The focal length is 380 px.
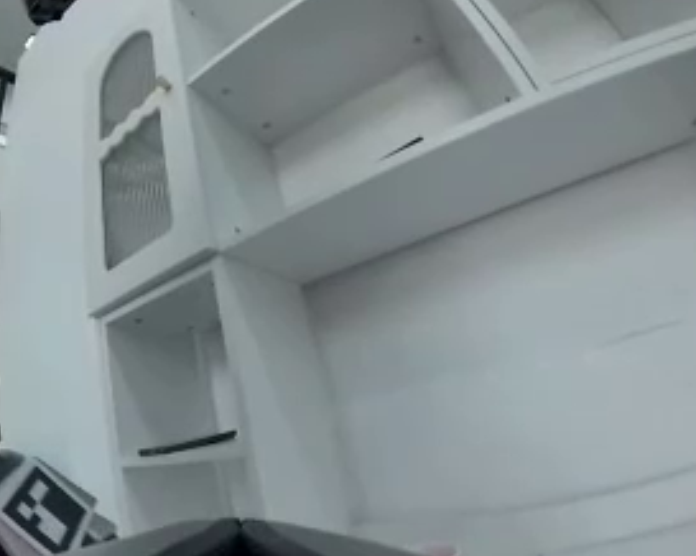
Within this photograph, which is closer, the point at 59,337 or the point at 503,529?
the point at 503,529

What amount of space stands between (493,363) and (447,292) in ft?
0.395

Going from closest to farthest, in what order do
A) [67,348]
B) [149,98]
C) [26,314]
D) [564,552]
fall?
[564,552] < [149,98] < [67,348] < [26,314]

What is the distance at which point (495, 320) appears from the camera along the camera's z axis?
54.8 centimetres

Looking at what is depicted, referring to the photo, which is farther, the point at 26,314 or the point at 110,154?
the point at 26,314

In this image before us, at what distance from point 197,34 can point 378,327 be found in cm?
64.7

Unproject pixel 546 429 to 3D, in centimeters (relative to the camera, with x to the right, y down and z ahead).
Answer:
(27.4, 19.4, 49.1)

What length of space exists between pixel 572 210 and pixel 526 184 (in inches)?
3.45

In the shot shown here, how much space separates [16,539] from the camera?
131mm

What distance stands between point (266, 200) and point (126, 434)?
1.485ft

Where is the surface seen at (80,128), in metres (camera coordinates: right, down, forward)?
(-0.931, -0.575, 1.143)

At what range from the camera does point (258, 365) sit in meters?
0.463

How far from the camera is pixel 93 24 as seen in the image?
4.374ft

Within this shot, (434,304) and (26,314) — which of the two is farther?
(26,314)

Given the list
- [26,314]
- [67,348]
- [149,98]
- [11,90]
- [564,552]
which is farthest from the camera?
[11,90]

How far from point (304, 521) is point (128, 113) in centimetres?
72.8

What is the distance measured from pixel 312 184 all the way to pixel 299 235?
25.3 cm

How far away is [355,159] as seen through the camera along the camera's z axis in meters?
0.681

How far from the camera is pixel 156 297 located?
500 millimetres

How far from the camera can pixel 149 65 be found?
60.6 cm

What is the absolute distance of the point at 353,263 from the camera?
0.635 meters

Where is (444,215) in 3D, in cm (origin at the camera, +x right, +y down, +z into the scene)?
(13.2, -8.5, 53.9)

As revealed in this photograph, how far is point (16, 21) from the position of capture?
6.785ft
